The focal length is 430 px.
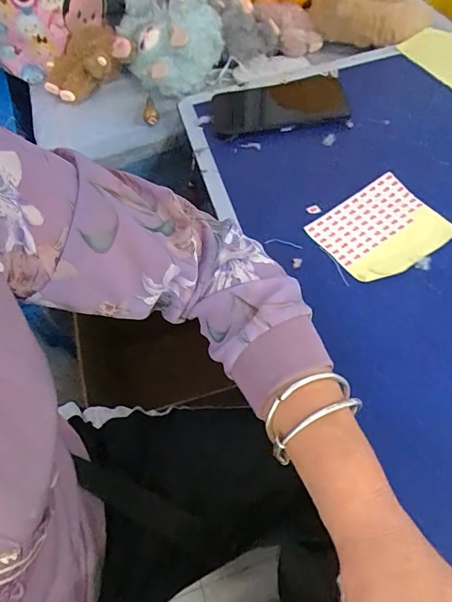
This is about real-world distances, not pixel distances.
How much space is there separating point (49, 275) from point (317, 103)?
428 mm

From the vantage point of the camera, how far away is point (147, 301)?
0.995 feet

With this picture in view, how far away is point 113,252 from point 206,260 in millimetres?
78

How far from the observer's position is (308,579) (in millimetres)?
583

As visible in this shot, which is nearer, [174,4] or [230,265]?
[230,265]

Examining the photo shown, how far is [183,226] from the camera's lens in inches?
12.18

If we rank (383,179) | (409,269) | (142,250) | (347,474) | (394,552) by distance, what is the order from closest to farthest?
(394,552) → (347,474) → (142,250) → (409,269) → (383,179)

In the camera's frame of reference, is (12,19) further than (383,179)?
Yes

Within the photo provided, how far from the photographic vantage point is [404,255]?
0.41 m

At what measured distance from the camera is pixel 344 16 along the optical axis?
565mm

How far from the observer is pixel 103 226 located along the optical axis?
0.858 feet

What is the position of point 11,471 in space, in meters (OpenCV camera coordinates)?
(-0.125, 0.099, 0.250)

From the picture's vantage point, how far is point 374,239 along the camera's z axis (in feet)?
1.43

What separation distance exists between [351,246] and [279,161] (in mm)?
139

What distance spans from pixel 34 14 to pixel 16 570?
0.65 m

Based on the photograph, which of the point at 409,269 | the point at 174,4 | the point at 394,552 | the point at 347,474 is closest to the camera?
the point at 394,552

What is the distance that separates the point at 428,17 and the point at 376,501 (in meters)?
0.66

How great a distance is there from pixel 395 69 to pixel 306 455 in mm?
542

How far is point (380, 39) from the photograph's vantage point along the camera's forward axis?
23.09 inches

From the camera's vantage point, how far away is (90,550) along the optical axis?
0.40m

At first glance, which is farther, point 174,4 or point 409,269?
point 174,4

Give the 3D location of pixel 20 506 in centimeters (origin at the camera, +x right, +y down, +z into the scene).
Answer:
(-12.3, 12.3, 25.8)

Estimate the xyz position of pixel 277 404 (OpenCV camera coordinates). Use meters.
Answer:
(0.033, 0.067, 0.281)
